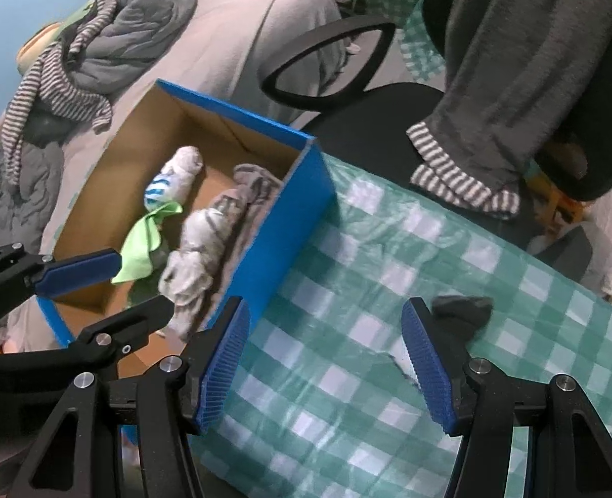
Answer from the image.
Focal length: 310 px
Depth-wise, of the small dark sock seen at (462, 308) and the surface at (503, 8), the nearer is the small dark sock seen at (462, 308).
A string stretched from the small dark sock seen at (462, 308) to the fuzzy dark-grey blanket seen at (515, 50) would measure 0.401 m.
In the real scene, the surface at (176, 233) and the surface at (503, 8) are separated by 0.565 m, point to point.
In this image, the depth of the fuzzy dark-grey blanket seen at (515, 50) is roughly 0.321 m.
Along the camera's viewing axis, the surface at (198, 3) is 0.895 m out.
